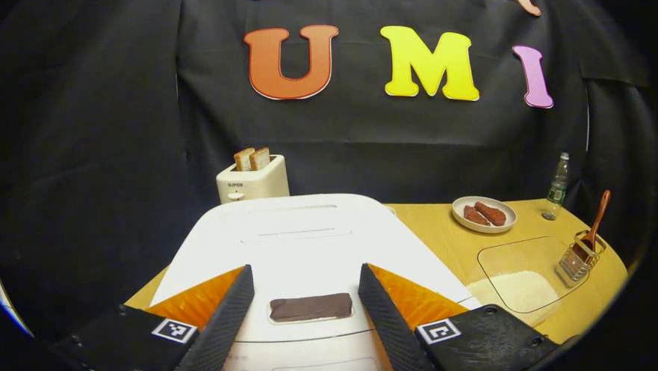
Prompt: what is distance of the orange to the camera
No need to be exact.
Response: I can't see the orange here.

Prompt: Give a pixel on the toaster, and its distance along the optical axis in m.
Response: column 252, row 178, 0.45 metres

